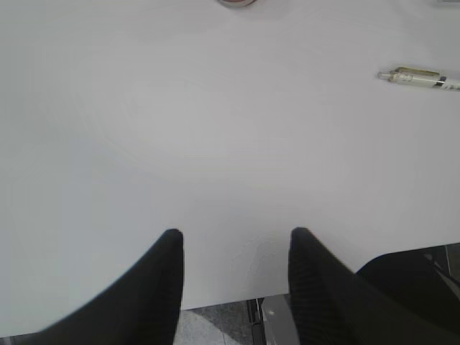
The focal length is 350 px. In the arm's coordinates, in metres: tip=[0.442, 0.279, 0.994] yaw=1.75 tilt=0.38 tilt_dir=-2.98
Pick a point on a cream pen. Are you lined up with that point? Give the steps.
Cream pen: pixel (421, 77)
Going straight down, the gripper lands at: (232, 195)
Offset right in the picture: about 0.179 m
Offset up in the picture: about 0.115 m
Picture right, in the arm's axes = (cos(yaw), sin(yaw)) = (cos(1.75), sin(1.75)) = (-0.178, 0.984)
Picture up, in the arm's axes = (-sin(yaw), cos(yaw)) = (-0.984, -0.178)
Move = offset right * picture right + offset up * picture up = 0.179 * (-0.178, 0.984) + 0.115 * (-0.984, -0.178) = (-0.145, 0.156) m
Target = tip + move = (0.442, 0.279) + (-0.145, 0.156) = (0.297, 0.435) m
Length of the move = sqrt((-0.145)^2 + 0.156^2) = 0.213 m
Lined up (within 0.02 m)? 0.213 >= 0.02, so no
